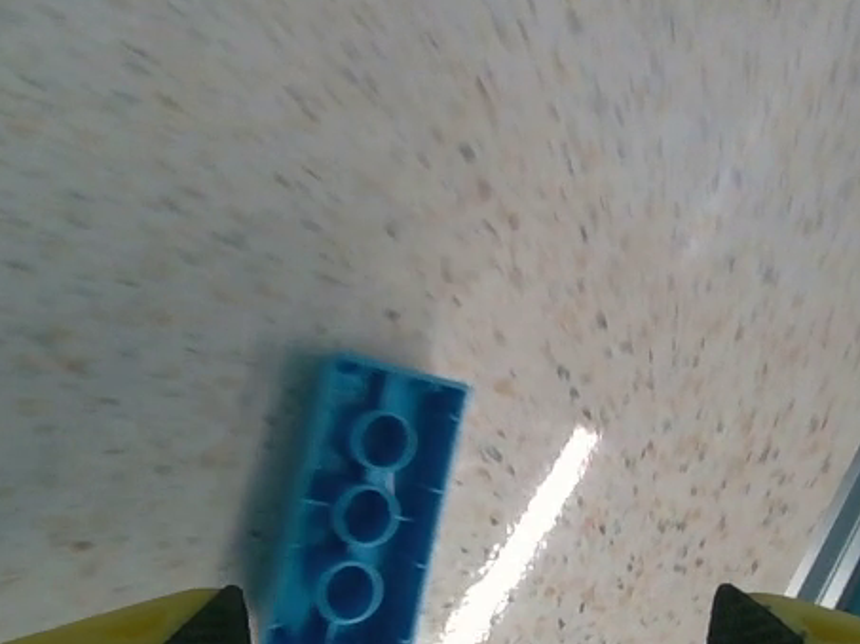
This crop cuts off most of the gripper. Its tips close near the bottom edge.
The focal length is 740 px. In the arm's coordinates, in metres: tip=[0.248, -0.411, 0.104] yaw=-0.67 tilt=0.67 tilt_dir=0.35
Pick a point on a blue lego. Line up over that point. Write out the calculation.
Blue lego: pixel (357, 515)
Going straight down, the gripper lands at: (363, 546)
Offset right in the image ≈ -0.001 m
Offset up in the image ≈ 0.006 m
Image right, in the arm's axes = (cos(yaw), sin(yaw)) = (cos(-0.67), sin(-0.67)) = (0.784, -0.621)
Image up, in the arm's axes = (-sin(yaw), cos(yaw)) = (0.621, 0.784)
Move = offset right × image right + offset up × image up = -0.001 × (0.784, -0.621) + 0.006 × (0.621, 0.784) = (0.003, 0.005) m
Goal = tip + move = (0.248, -0.411) + (0.003, 0.005) = (0.251, -0.406) m
Distance to move = √(0.003² + 0.005²) = 0.006 m
Lined up before moving (within 0.02 m)? 0.006 < 0.02, so yes
